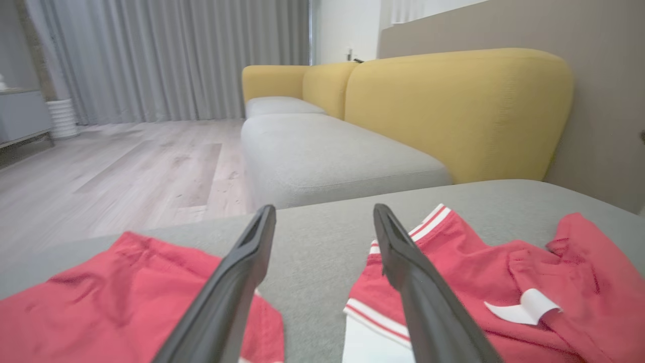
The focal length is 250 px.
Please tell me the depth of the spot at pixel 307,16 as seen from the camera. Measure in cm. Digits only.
314.2
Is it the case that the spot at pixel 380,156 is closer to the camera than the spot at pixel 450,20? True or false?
True.
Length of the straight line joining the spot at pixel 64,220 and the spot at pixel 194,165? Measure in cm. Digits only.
75.8
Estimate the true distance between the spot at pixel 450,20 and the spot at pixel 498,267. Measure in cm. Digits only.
131.3
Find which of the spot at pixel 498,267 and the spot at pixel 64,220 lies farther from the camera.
spot at pixel 64,220
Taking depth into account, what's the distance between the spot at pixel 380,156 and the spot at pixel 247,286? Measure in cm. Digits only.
70.6
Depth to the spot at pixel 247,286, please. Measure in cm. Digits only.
7.4
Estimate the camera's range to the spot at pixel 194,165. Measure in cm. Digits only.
166.8
